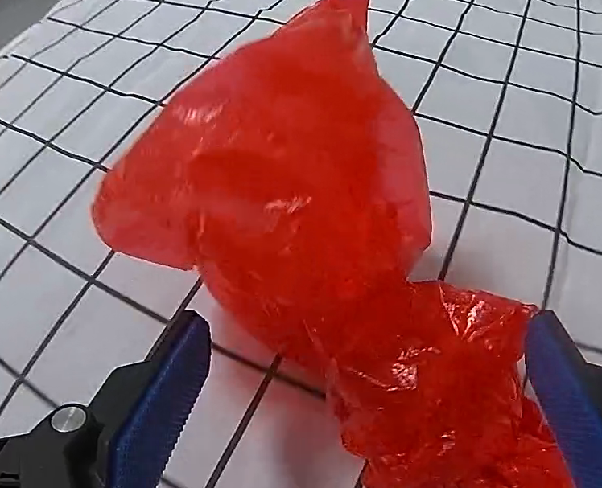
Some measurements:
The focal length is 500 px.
Q1. If I'm looking through this camera, how far away is the red plastic bag at x=285, y=177?
A1. The camera is 0.102 metres from the red plastic bag at x=285, y=177.

Q2. The point at x=105, y=120 vs the point at x=105, y=448: is the first one farther from the camera? Yes or no?
A2. Yes.

Q3. What's the depth to the point at x=22, y=179?
A3. Roughly 0.210 metres.

Q4. How far away does the point at x=228, y=149 sit from the point where this was shot?
A4. The depth is 0.103 metres.

Q5. Find the depth of the point at x=92, y=6.
A5. The point at x=92, y=6 sits about 0.312 metres away.

